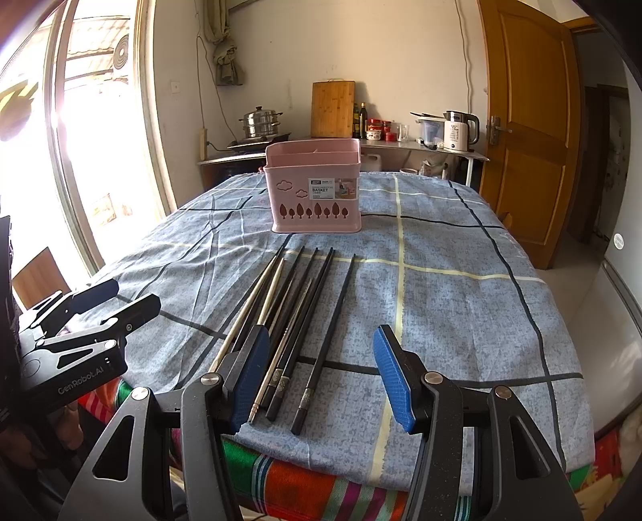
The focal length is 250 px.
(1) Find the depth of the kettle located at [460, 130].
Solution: 99.8 cm
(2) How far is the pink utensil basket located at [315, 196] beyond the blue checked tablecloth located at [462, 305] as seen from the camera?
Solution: 13.0 cm
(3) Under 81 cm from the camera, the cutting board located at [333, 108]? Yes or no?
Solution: no
